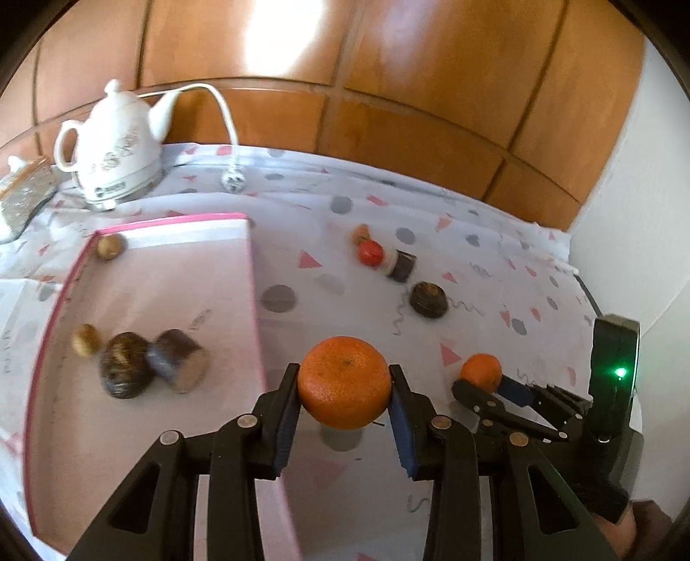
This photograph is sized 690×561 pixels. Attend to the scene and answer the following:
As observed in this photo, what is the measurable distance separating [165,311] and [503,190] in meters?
0.67

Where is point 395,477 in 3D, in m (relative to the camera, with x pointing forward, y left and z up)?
(0.147, -0.036, -0.119)

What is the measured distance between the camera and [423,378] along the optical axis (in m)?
0.21

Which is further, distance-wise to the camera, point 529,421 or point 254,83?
point 254,83

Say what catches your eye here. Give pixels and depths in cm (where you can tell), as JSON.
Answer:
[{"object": "glass dish", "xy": [26, 194]}, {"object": "dark round fruit", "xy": [125, 365], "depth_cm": 12.3}, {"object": "white kettle", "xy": [114, 146]}, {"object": "orange", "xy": [345, 388], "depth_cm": 9.6}]

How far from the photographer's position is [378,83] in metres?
0.34

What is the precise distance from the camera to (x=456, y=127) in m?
0.40

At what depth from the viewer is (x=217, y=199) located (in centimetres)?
28.4

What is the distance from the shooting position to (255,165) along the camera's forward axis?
1.298 feet

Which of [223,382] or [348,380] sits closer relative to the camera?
[348,380]

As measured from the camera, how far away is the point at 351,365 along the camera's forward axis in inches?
4.08

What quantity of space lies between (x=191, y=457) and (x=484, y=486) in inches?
7.64

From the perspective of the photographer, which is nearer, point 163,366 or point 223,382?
point 163,366

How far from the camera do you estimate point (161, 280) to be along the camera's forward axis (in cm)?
20.3

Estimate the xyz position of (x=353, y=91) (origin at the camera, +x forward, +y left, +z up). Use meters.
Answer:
(0.352, -0.019, 0.361)

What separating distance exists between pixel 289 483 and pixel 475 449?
12.1 cm

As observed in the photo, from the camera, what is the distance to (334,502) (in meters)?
0.13

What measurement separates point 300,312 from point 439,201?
395 millimetres
